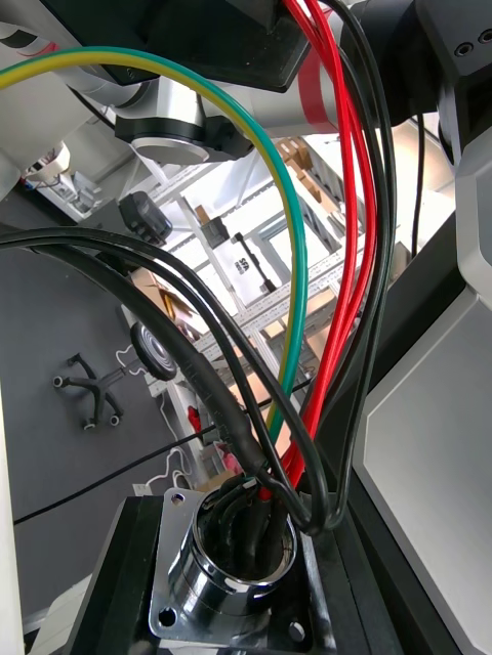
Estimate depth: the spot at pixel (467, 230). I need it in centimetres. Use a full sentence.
Relative to the camera, the spot at pixel (467, 230) sits at a depth of 17.2 centimetres.
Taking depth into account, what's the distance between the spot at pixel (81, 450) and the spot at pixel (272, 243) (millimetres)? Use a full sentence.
The real-world distance between the spot at pixel (81, 450) and the spot at pixel (272, 243) is approximately 2783 millimetres.
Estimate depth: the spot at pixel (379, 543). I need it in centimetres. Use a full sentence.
In camera coordinates, the spot at pixel (379, 543) has a depth of 18.1 centimetres.
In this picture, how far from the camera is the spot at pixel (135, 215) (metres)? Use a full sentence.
The camera is separated from the spot at pixel (135, 215) by 2.681 metres.
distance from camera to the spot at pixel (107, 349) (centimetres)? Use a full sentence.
Along the camera's viewing axis, the spot at pixel (107, 349) is 244.8 centimetres out.
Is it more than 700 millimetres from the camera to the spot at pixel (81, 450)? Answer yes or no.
Yes
